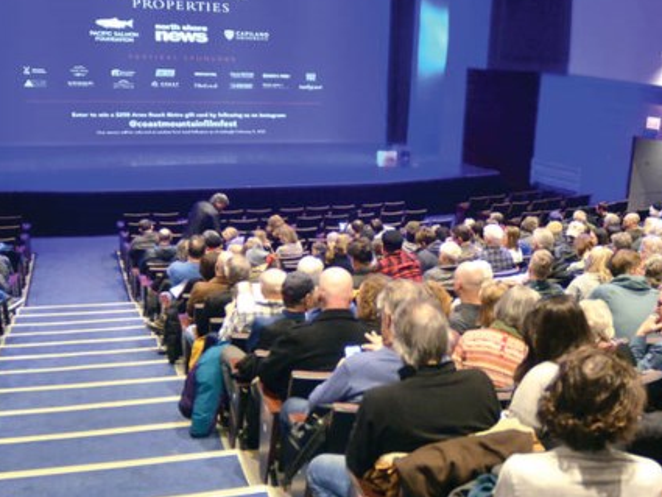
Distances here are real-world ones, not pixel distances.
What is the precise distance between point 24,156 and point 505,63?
9289mm

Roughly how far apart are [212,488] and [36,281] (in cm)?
824

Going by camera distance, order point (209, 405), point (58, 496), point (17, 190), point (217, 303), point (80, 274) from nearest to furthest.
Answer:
point (58, 496), point (209, 405), point (217, 303), point (80, 274), point (17, 190)

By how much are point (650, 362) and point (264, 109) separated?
1472 centimetres

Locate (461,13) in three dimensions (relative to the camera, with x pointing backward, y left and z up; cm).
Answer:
(-1832, -277, 492)

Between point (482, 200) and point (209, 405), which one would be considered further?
point (482, 200)

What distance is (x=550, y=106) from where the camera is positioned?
1838 centimetres

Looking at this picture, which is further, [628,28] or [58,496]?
[628,28]

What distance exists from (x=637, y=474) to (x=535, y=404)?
75cm

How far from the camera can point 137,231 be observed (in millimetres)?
12959

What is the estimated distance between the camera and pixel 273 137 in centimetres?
1801

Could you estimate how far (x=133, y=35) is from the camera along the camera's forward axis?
16.7 meters

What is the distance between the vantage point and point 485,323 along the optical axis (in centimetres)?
423

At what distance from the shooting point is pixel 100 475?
4.26m

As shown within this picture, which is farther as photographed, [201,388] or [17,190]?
[17,190]

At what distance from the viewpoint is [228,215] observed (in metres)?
13.6

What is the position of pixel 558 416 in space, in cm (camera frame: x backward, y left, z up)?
(-208, -56, -42)

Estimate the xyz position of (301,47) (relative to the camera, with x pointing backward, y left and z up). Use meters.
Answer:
(-17.80, 0.54, 3.99)

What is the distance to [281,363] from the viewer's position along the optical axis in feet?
13.4

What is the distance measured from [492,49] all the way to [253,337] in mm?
14085

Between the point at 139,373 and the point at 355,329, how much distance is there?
2892 millimetres

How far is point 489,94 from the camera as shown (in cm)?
1844

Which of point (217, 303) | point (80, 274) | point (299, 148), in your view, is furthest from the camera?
point (299, 148)
